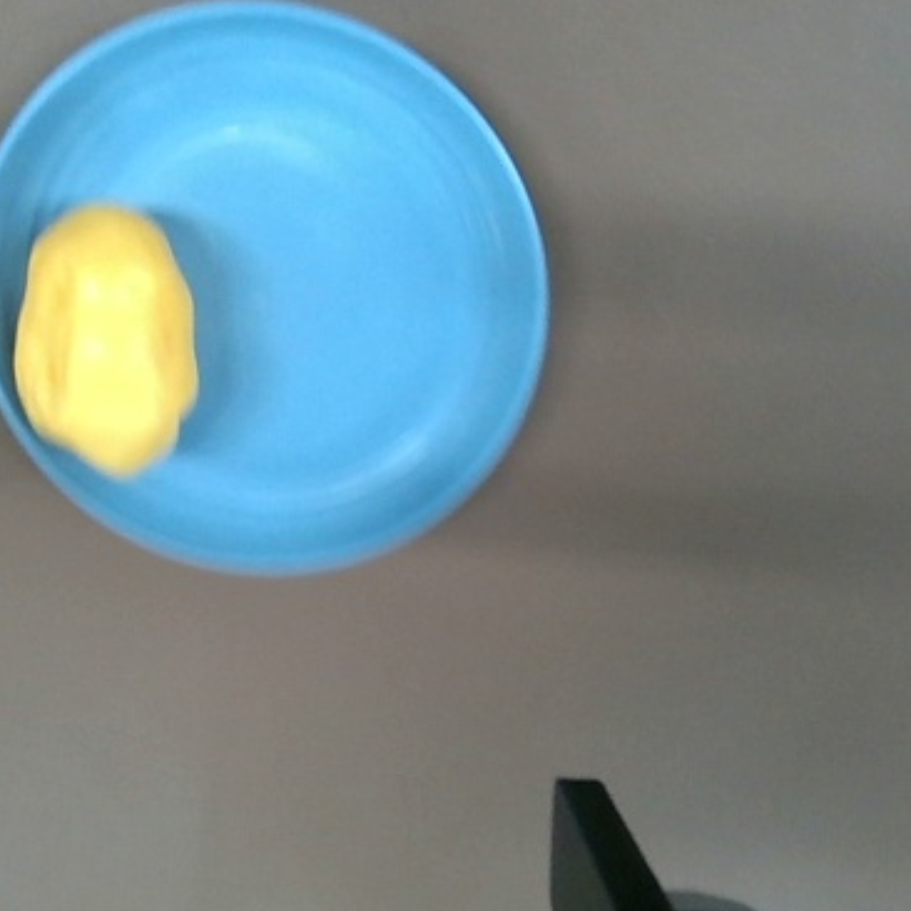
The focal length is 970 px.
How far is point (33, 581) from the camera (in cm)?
39.8
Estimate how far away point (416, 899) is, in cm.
45.8
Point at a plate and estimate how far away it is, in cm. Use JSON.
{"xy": [384, 250], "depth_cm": 33.5}
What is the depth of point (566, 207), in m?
0.334
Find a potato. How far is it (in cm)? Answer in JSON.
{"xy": [108, 334], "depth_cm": 30.2}
